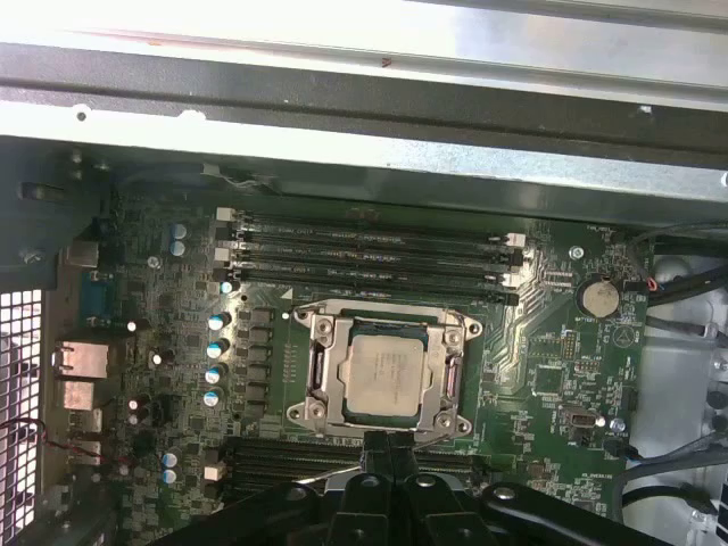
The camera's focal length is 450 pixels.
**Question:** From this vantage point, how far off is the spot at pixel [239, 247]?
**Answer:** Depth: 23.6 centimetres.

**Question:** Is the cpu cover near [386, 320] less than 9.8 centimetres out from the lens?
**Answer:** no

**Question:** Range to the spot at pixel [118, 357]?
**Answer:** It's about 23.0 centimetres away.

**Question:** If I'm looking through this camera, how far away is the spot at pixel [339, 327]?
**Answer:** About 24.0 centimetres from the camera.

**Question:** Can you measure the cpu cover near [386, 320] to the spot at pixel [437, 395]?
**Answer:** Somewhere around 4.9 centimetres.

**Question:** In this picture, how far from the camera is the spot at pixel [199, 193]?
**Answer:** Depth: 24.1 centimetres.

